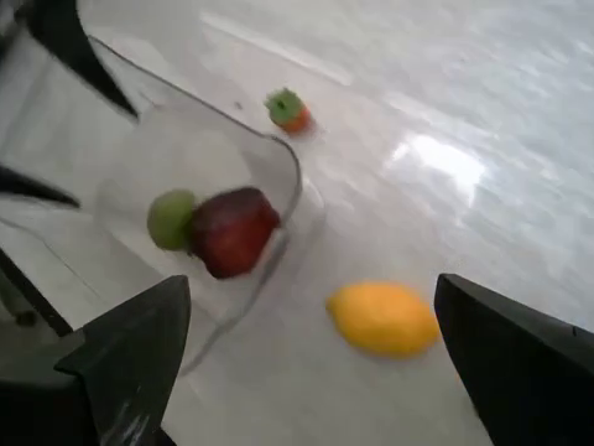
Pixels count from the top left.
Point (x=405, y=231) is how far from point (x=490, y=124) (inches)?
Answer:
4.2 in
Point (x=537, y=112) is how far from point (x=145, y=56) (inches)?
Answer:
15.7 in
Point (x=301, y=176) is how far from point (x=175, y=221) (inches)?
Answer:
4.7 in
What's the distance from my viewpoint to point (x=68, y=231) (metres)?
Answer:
0.443 m
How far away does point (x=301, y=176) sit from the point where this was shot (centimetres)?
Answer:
36.4 cm
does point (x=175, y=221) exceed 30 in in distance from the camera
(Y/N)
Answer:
N
